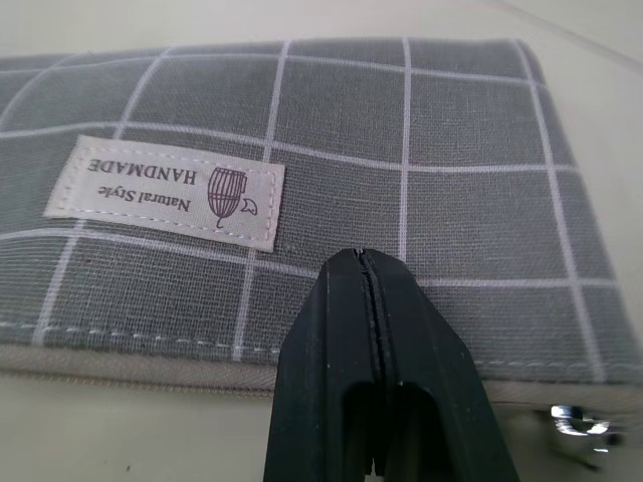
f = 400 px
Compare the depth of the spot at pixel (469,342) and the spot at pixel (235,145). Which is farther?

the spot at pixel (235,145)

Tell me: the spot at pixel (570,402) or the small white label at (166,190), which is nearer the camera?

the spot at pixel (570,402)

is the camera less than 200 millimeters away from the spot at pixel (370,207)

yep

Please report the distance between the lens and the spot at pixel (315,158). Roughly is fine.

about 111 millimeters

